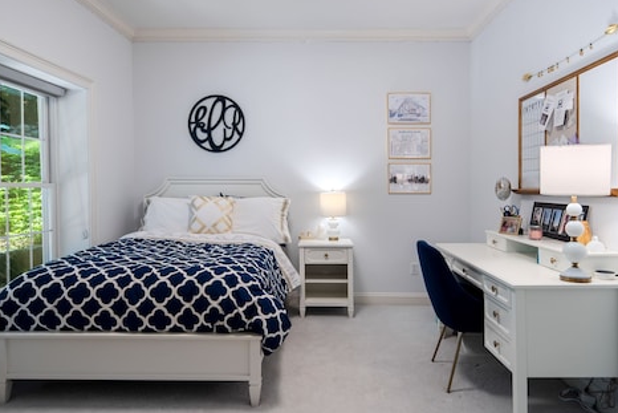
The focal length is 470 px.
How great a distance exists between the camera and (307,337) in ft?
11.5

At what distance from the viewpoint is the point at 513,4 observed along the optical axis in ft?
11.4

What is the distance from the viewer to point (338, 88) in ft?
14.6

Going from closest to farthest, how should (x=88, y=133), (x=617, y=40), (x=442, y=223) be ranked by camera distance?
1. (x=617, y=40)
2. (x=88, y=133)
3. (x=442, y=223)

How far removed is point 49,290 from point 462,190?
3511 millimetres

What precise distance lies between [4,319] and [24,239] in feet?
3.63

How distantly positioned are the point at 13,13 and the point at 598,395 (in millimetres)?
3826

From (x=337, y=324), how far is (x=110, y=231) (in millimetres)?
2091

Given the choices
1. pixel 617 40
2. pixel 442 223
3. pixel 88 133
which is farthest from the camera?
pixel 442 223

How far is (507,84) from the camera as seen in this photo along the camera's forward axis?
3.58 m

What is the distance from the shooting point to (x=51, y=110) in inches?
144

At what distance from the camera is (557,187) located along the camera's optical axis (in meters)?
2.17

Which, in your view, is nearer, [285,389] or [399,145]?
[285,389]

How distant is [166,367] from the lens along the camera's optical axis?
2384 mm

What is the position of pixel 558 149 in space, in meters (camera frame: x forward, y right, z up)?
(2.16, 1.14, 0.26)

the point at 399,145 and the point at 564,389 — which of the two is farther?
the point at 399,145

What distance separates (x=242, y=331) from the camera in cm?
238

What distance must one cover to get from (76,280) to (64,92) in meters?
1.91

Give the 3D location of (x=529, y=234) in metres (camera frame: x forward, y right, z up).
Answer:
(2.79, 1.31, -0.17)

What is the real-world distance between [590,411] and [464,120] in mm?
2815

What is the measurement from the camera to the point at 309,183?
4.47m

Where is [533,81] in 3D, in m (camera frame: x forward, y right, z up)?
(3.14, 1.48, 0.82)

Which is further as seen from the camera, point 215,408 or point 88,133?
point 88,133
